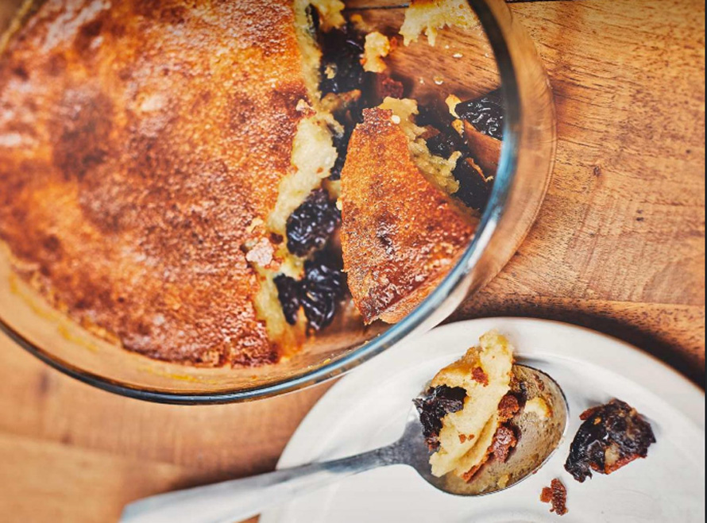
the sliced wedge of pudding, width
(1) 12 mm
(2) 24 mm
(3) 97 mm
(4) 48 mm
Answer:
(4)
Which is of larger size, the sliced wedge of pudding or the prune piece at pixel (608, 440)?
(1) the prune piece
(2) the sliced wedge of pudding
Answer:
(2)
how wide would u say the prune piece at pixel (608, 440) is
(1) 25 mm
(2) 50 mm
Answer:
(1)
